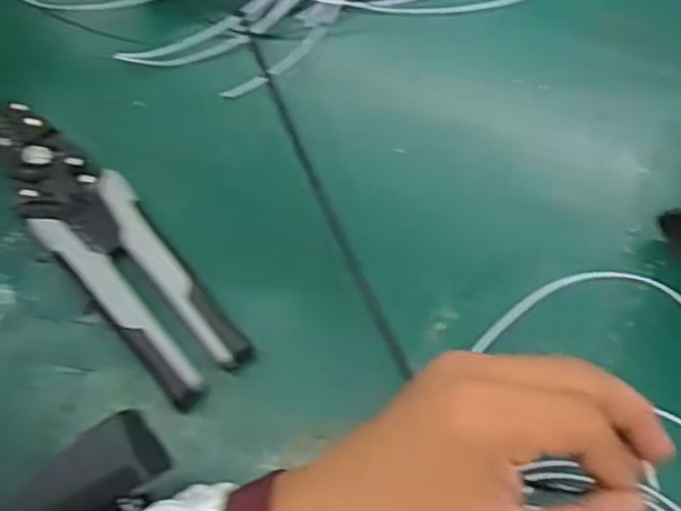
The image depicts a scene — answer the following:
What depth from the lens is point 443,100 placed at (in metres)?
0.454

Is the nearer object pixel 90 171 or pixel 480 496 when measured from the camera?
pixel 480 496

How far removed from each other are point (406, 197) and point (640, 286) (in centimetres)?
13.0

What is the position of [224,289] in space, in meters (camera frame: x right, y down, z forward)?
(-0.059, 0.017, 0.420)

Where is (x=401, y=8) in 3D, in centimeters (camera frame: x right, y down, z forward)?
(3.6, -14.6, 47.8)

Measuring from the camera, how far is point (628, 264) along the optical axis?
419 mm

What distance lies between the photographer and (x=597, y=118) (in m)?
0.456

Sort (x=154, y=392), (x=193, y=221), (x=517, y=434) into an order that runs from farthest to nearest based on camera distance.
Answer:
(x=193, y=221), (x=154, y=392), (x=517, y=434)

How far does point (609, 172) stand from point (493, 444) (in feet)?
0.759

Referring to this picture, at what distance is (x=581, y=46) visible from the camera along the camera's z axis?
1.562 feet

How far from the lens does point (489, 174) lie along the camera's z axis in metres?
0.442

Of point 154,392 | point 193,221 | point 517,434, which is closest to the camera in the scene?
point 517,434

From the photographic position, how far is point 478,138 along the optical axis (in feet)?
1.473

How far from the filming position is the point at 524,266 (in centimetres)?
42.5

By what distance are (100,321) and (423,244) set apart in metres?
0.168

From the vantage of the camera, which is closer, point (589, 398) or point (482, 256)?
point (589, 398)

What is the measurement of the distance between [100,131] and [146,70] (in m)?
0.058

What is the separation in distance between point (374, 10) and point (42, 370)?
272mm

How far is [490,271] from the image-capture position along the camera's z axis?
422 mm

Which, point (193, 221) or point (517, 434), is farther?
point (193, 221)

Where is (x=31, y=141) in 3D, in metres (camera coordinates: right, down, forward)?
(-0.164, -0.061, 0.440)

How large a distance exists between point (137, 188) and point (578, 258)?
9.30 inches

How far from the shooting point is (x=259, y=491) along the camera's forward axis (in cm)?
31.5
